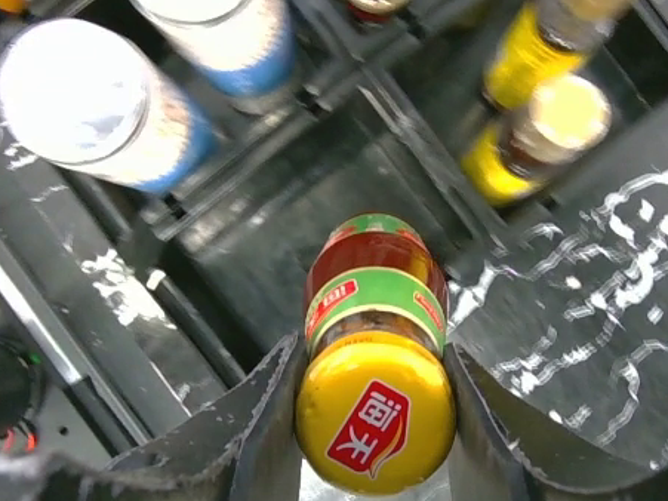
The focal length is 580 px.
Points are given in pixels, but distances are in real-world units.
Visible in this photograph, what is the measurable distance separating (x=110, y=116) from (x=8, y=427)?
23.9cm

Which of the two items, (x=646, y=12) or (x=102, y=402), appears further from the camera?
(x=102, y=402)

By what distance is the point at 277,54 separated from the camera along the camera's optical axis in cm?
30.5

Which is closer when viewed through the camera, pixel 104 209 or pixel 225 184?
pixel 225 184

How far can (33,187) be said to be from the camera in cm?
39.8

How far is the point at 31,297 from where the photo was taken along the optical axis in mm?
397

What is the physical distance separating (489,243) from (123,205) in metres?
0.215

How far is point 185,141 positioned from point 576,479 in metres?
0.283

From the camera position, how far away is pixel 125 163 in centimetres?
25.6

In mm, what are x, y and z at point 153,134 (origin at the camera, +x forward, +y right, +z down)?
(257, -76, -49)

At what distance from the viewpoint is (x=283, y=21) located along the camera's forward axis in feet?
0.967

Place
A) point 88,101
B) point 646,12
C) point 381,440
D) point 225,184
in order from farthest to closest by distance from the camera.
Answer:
1. point 646,12
2. point 225,184
3. point 88,101
4. point 381,440

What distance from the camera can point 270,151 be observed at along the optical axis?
12.06 inches

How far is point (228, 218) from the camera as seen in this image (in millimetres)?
381

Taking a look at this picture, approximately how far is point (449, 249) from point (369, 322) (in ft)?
0.830

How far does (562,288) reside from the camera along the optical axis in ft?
1.220

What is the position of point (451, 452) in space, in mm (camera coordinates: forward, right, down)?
(73, 15, 26)

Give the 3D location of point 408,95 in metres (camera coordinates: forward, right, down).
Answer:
(0.376, 0.048, -0.100)

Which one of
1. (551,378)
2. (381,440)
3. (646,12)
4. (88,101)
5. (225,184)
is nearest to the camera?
(381,440)

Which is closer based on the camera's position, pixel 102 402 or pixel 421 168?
pixel 421 168

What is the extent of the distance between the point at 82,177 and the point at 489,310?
26.3 centimetres

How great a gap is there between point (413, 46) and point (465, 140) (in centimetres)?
9.4

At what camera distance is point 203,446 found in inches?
2.90
